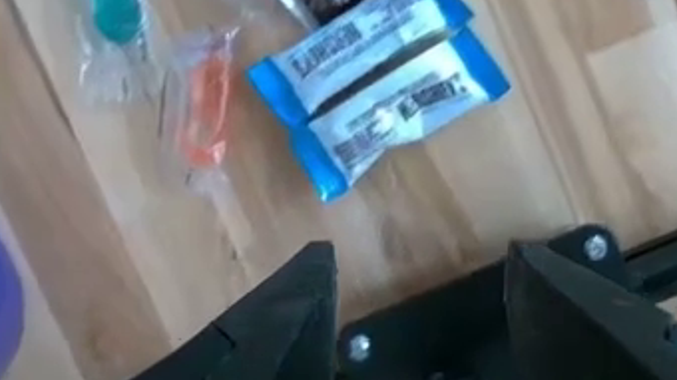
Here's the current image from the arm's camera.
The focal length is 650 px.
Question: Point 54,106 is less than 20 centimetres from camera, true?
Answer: Nope.

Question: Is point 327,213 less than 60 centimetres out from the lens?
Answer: Yep.

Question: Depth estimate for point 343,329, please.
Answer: 27.2 centimetres.

